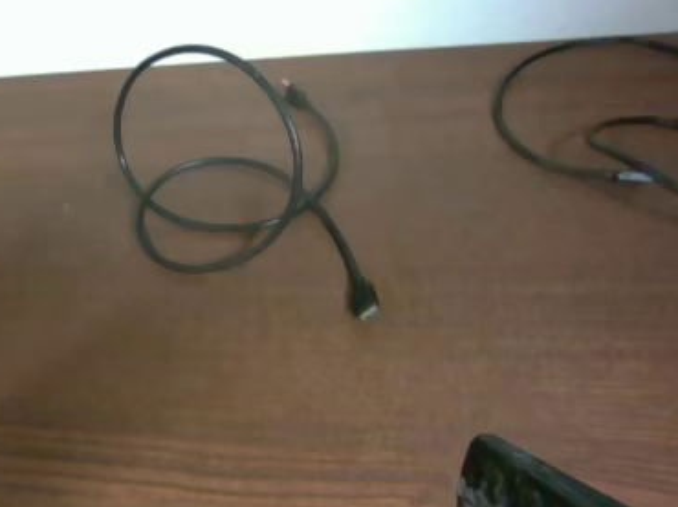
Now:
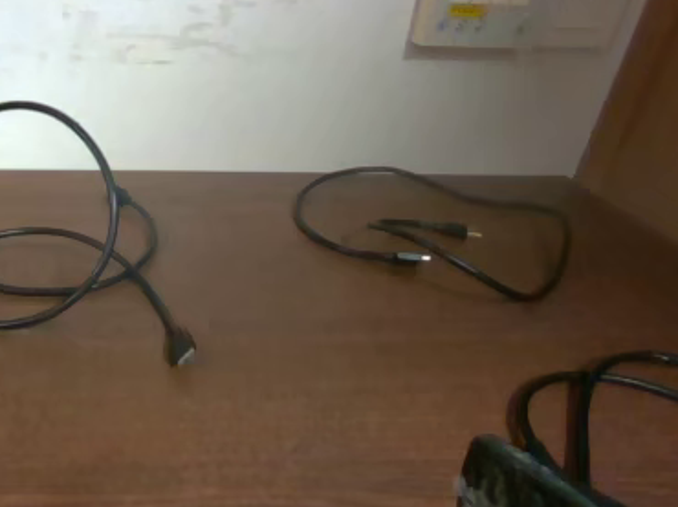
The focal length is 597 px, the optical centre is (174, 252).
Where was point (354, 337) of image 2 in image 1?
[550, 286]
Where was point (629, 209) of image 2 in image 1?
out of view
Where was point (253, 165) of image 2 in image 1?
[448, 42]
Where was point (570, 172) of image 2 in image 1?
out of view
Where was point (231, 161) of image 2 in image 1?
[422, 40]
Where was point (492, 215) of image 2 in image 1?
out of view
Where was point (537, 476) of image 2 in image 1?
on the gripper
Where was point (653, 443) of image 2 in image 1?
out of view
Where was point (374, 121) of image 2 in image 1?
out of view
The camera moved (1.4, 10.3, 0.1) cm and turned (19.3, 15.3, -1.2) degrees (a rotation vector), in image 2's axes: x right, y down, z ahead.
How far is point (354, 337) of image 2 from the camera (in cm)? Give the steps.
In image 1: (550, 286)
Lens distortion: small
Without the rotation = (550, 286) rotated by (-19.3, -15.3, 1.2) degrees = (371, 490)
Disparity in y = 490 − 337 = 153 px
Pixels from centre = 490 − 252 = 238 px
Depth = (focal length × move down − pixels from centre × move ahead) ÷ disparity = (597 × 10.3 − 238 × 0.1) ÷ 153 = (6149.1 − 23.8) ÷ 153 = 6125.3 ÷ 153 = 40.0 cm
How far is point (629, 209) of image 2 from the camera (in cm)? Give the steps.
In image 1: out of view, so can't triangulate
Depth by eye ≈ 61.9 cm
